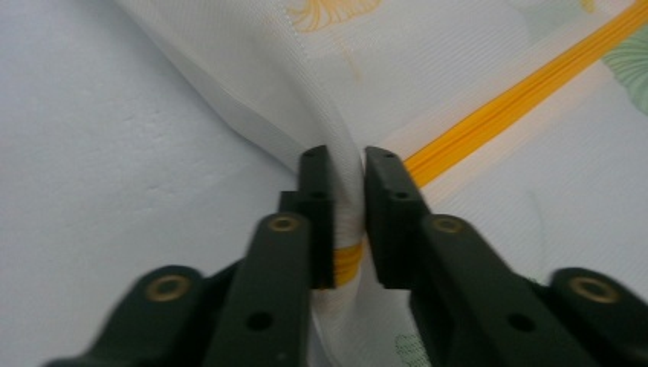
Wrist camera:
From where this photo was taken, how far away is the spot at pixel 191,240?

4.3 inches.

In this photo, does the spot at pixel 543,239 lie less than 3 inches from the point the shot was taken from?

No.

The spot at pixel 417,92 or the spot at pixel 187,155: which one is farther away from the camera?

The spot at pixel 417,92.

